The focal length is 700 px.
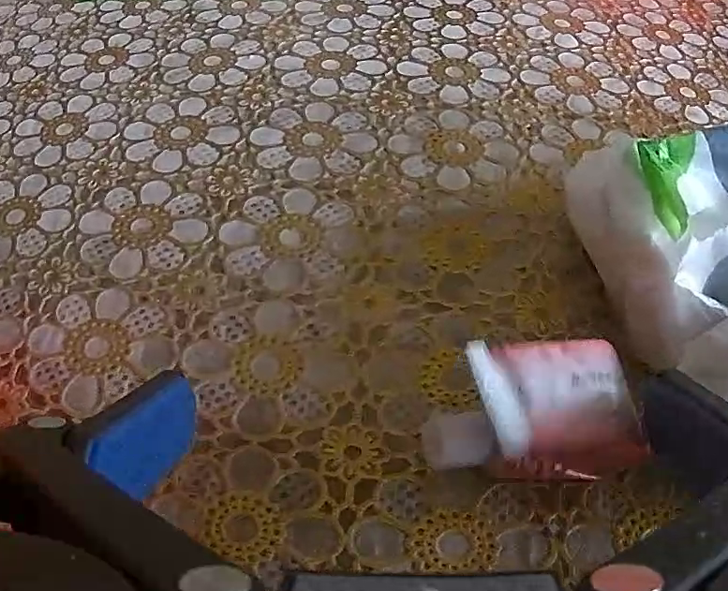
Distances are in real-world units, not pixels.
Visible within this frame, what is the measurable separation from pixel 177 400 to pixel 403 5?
0.230 metres

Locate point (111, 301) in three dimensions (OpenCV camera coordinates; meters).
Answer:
(-0.074, 0.003, 0.198)

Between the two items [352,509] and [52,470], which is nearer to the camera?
[52,470]

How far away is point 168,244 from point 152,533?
0.476 ft

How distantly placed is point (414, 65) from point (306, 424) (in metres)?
0.157

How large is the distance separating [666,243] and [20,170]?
0.214 meters

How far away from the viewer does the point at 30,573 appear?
0.063m

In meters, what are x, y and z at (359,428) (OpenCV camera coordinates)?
(-0.001, 0.033, 0.173)

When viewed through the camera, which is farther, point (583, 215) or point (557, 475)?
point (583, 215)

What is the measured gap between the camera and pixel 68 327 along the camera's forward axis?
0.628 feet

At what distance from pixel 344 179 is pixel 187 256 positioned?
0.057 m

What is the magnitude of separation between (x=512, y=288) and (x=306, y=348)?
0.061 m

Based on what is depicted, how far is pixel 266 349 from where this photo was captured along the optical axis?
0.615ft

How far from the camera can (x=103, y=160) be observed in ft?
0.768

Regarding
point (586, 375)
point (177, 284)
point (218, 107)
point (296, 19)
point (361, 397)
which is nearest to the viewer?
point (586, 375)

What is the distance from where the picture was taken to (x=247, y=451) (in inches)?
6.66

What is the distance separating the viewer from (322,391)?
18.0cm

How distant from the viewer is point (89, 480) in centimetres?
8.8

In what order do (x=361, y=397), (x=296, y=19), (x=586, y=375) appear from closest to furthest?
(x=586, y=375) → (x=361, y=397) → (x=296, y=19)

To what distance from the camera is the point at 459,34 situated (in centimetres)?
28.1

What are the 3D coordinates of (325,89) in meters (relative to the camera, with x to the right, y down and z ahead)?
(-0.015, -0.077, 0.257)

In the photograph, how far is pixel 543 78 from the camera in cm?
26.2

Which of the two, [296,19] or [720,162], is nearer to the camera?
[720,162]
